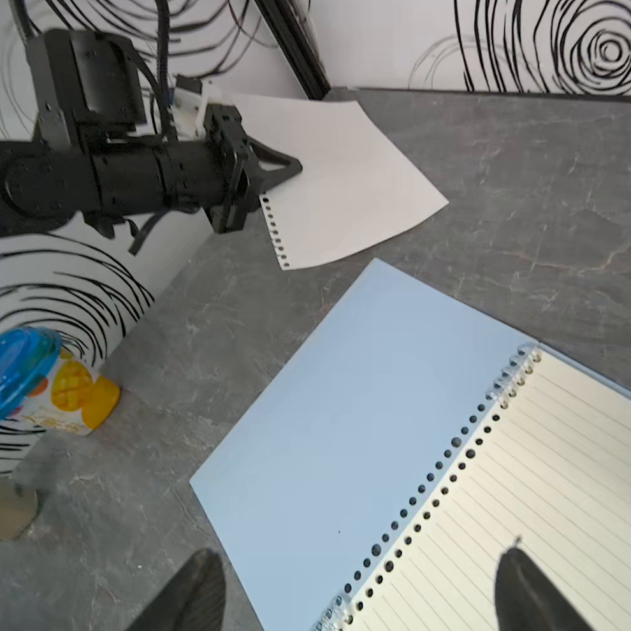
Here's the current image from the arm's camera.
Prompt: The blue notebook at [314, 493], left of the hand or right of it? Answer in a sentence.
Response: To bring the tool in line with the blue notebook at [314, 493], nudge it left.

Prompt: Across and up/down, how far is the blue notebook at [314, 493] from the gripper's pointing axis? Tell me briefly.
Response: Go 4 centimetres left and 16 centimetres down.

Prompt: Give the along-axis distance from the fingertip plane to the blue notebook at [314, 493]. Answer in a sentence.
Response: Ignoring sideways offset, the blue notebook at [314, 493] is ahead of the fingertips along the approach axis by 18 centimetres.

